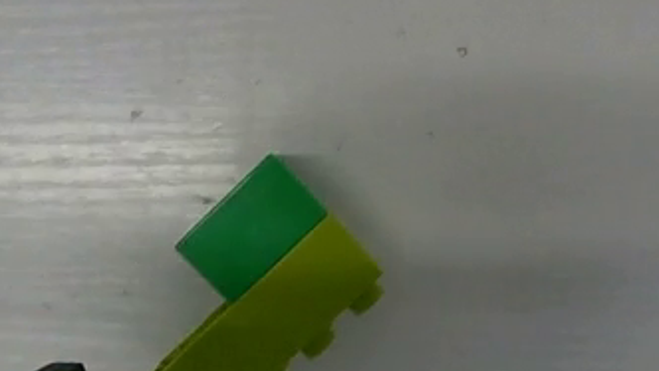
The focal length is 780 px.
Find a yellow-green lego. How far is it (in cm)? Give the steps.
Position in the image: (231, 362)
Edge pixels: (233, 302), (288, 362)
Size in the image = √((288 − 233)² + (362 − 302)²) = 81 px
True size ≈ 1.9 cm
Depth = focal length × true size ÷ size in the image = 780 × 1.9 ÷ 81 = 18.3 cm
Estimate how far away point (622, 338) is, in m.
0.219
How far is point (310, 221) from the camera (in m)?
0.182
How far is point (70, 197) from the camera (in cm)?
21.0
